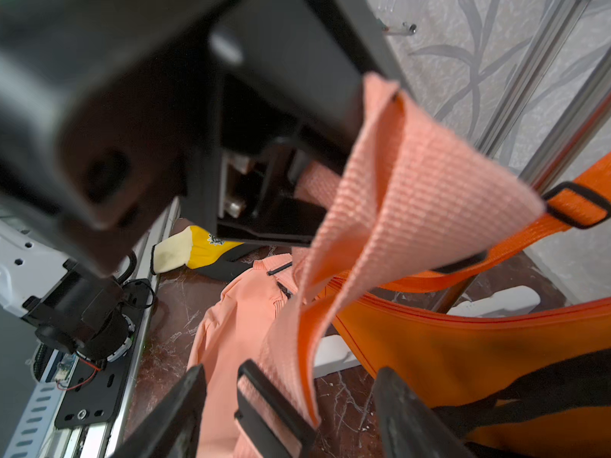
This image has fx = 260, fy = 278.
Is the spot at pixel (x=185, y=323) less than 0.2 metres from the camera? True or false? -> false
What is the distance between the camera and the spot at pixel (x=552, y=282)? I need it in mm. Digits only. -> 496
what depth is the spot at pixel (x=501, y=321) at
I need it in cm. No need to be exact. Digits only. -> 21
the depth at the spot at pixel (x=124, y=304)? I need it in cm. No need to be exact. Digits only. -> 39
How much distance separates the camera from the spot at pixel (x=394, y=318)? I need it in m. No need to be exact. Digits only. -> 0.25
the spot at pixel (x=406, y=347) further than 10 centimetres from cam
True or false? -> true
